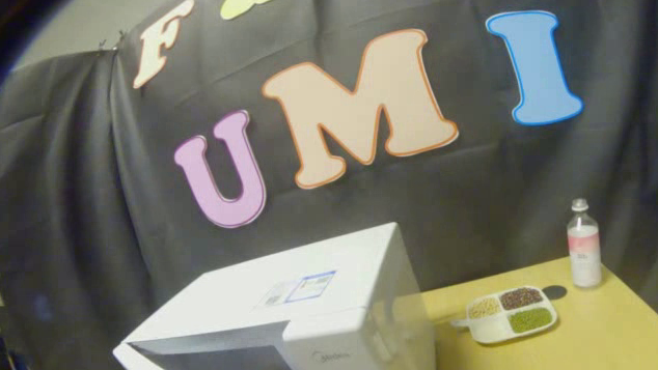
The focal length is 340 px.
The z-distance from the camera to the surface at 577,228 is 44.2 centimetres.
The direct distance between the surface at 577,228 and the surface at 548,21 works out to 51.4 centimetres.
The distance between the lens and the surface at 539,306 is 45.2 centimetres.
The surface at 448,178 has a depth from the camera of 65.1 centimetres.
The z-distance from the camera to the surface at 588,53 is 49.9 centimetres.
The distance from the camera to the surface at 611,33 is 46.2 centimetres.
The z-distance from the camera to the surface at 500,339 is 41.6 centimetres.
